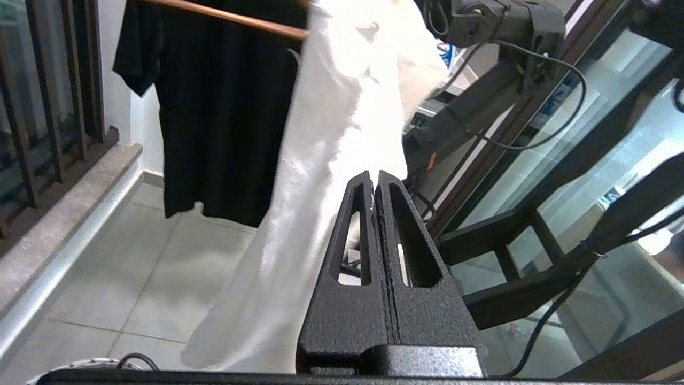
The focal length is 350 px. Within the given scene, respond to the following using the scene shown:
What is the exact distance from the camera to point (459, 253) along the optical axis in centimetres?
37.2

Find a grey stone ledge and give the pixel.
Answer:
[59, 214]

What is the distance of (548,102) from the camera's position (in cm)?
132.9

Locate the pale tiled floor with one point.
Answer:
[133, 277]

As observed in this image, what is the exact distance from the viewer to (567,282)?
0.910 ft

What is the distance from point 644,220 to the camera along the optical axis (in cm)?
23.6

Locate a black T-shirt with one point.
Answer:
(224,107)
